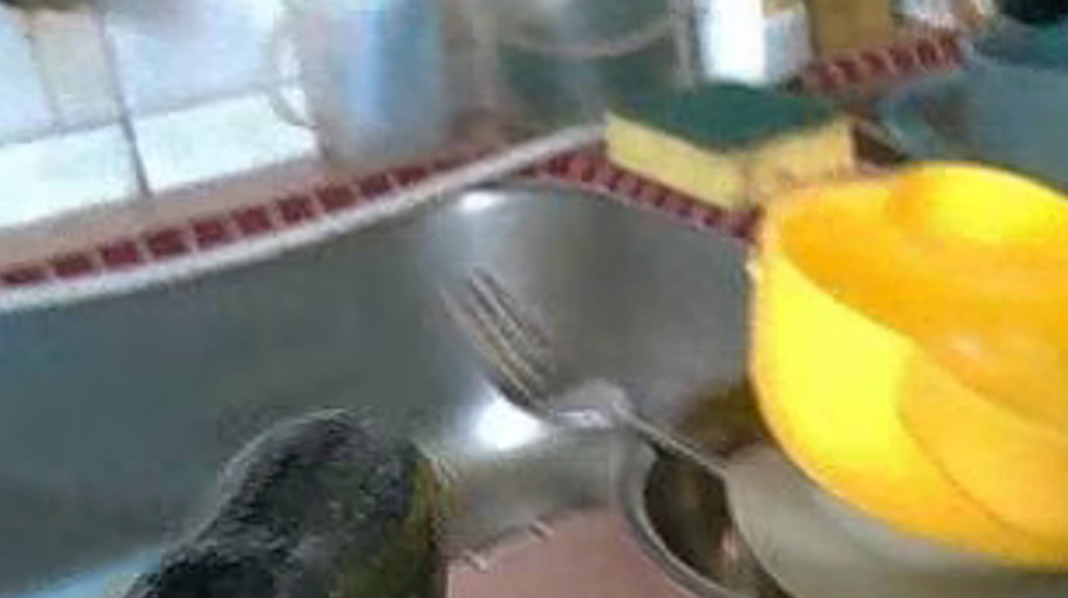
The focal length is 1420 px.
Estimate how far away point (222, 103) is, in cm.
67.8
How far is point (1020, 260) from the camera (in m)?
0.348
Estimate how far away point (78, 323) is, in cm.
57.8
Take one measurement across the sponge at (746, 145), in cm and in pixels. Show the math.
True size: about 11.1 cm
Edges: (607, 145), (852, 145)
Size in the image = 852 - 607 = 245 px
